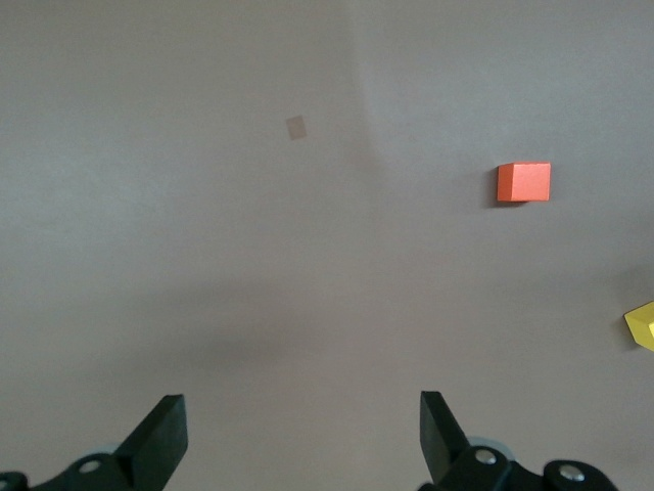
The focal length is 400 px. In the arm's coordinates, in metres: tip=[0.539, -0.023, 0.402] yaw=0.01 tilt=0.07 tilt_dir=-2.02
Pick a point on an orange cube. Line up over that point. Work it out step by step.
Orange cube: pixel (524, 183)
Spot straight below the gripper: (331, 251)
Error right in the image ~ 0.249 m
Error up in the image ~ 0.093 m
Image right, in the arm's axes = (cos(yaw), sin(yaw)) = (cos(0.01), sin(0.01)) = (1.000, 0.010)
Image up, in the arm's axes = (-sin(yaw), cos(yaw)) = (-0.010, 1.000)
Move = error right * image right + error up * image up = 0.249 * (1.000, 0.010) + 0.093 * (-0.010, 1.000) = (0.248, 0.095) m
Goal = tip + move = (0.539, -0.023) + (0.248, 0.095) = (0.787, 0.072) m
Length of the move = sqrt(0.248**2 + 0.095**2) = 0.266 m
Lined up before the move (within 0.02 m)? 0.266 >= 0.02, so no
